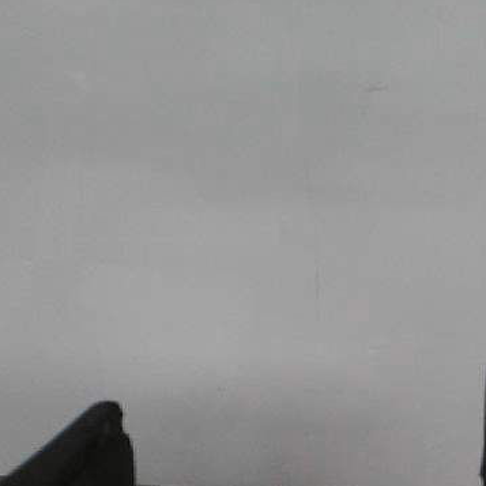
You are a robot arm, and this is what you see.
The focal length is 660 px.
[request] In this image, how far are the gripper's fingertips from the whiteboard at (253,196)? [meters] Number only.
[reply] 0.209
